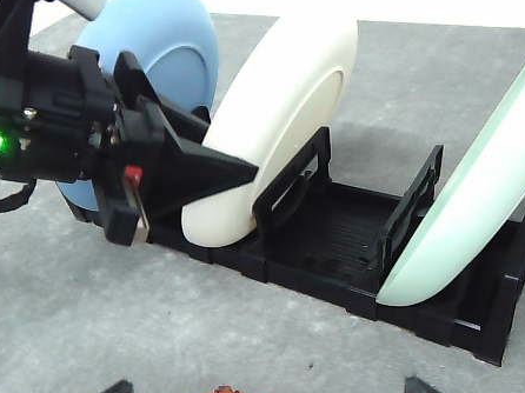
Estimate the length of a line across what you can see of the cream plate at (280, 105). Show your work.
Physical size ≈ 16.8 cm
Edge pixels: (186, 237), (339, 16)
Size in the image = √((339 − 186)² + (237 − 16)²) = 269 px
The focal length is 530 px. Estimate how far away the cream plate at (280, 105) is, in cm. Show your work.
Depth = focal length × physical size ÷ size in the image = 530 × 16.8 ÷ 269 = 33.1 cm
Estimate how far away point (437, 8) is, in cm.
67.2
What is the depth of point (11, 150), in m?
0.280
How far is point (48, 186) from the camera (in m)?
0.567
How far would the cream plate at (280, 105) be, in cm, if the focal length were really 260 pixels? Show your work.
Depth = focal length × physical size ÷ size in the image = 260 × 16.8 ÷ 269 = 16.2 cm
